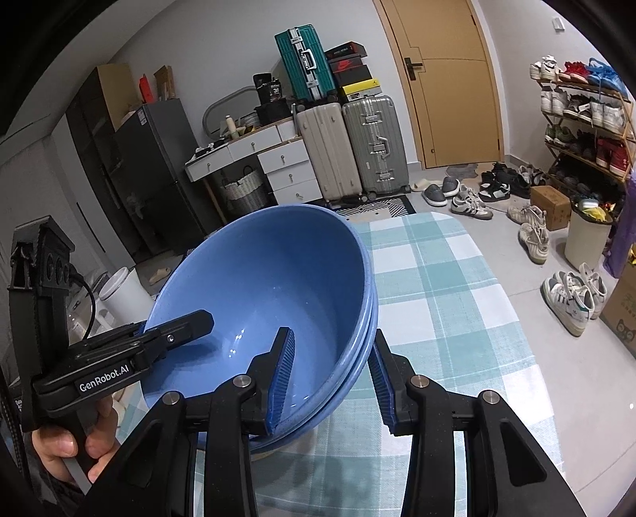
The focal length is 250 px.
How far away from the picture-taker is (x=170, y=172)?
1684mm

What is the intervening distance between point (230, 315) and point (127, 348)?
102 mm

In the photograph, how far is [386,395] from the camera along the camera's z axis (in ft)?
0.245

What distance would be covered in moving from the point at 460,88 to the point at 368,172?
4.524 ft

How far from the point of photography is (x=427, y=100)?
1721mm

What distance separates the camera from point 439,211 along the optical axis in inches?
58.92

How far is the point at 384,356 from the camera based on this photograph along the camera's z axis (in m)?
0.091

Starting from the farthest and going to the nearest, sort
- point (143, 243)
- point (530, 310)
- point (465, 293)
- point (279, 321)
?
point (143, 243) → point (530, 310) → point (465, 293) → point (279, 321)

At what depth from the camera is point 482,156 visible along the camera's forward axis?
199.8cm

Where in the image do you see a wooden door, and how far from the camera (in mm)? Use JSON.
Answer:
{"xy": [449, 80], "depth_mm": 1528}

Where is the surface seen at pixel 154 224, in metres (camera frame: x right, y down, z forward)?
(-1.880, -0.528, 2.076)

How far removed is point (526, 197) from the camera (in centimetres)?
129.3

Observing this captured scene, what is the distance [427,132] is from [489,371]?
2.378 m

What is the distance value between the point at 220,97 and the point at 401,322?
8.170ft

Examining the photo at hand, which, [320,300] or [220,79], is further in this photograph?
[220,79]

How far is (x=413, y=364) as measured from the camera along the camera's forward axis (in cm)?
30.4

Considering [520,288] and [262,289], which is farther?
[520,288]

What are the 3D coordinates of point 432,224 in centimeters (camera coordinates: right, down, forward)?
(24.9, -11.9, 54.4)
